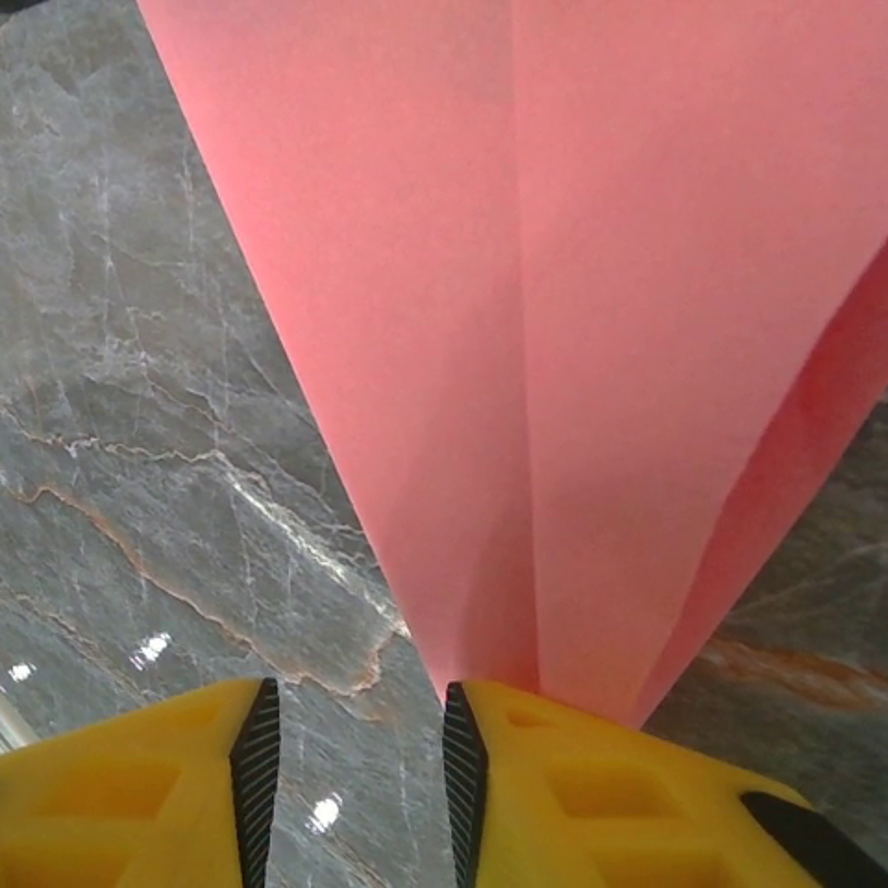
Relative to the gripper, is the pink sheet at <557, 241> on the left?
no

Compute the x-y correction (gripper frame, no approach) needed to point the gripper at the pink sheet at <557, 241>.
right: 2.0 cm / up: 5.8 cm

